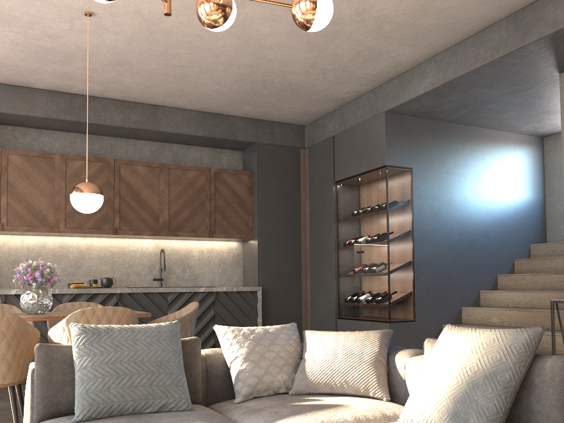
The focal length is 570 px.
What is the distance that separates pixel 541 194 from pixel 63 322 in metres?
5.75

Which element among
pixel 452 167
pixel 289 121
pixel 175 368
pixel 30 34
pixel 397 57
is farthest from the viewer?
pixel 289 121

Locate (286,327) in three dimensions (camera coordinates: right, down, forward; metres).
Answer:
(0.03, 0.66, 3.20)

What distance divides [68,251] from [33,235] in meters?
0.40

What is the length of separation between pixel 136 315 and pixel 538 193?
208 inches

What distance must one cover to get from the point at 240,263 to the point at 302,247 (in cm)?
85

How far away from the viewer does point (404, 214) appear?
5910mm

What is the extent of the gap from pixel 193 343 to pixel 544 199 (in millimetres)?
5509

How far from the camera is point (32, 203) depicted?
6083 mm

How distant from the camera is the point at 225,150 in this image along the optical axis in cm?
750

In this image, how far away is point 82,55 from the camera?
5.31 metres

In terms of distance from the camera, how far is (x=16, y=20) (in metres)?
4.63

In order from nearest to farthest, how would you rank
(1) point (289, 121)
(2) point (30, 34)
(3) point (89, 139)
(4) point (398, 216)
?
1. (2) point (30, 34)
2. (4) point (398, 216)
3. (3) point (89, 139)
4. (1) point (289, 121)

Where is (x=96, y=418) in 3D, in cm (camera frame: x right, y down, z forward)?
(-80, 88, 238)

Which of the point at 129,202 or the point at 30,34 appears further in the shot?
the point at 129,202

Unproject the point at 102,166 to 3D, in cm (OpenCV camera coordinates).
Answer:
(-201, -50, 645)

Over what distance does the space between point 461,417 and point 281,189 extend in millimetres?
5380

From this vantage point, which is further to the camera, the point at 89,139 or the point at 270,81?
the point at 89,139

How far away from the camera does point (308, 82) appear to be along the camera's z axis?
5.99m

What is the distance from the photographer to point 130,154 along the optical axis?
696 centimetres

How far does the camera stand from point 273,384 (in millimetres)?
2861

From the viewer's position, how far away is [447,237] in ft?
20.1

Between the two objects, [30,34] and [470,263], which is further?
[470,263]
